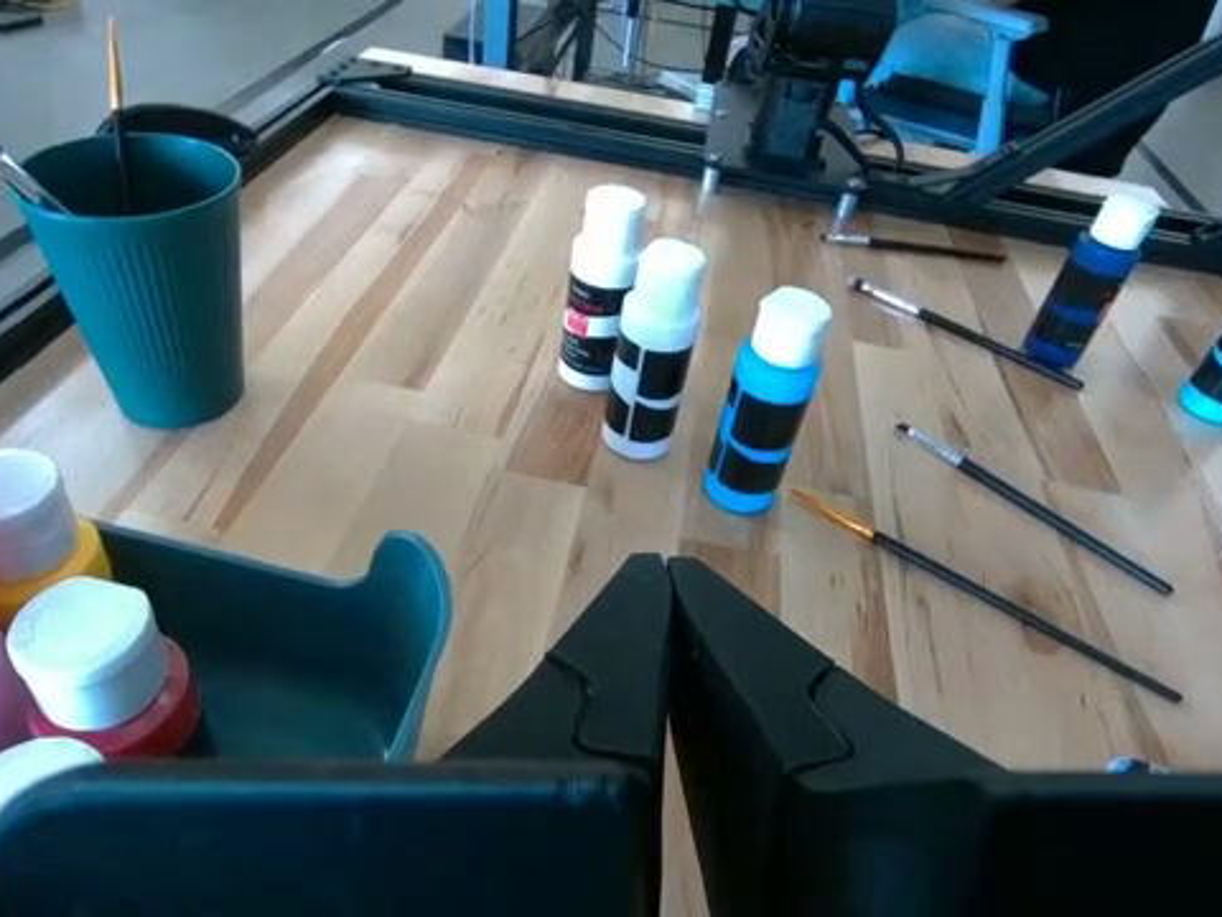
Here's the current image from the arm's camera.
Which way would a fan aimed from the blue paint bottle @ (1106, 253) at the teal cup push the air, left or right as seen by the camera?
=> left
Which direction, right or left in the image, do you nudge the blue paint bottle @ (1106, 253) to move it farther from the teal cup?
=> right
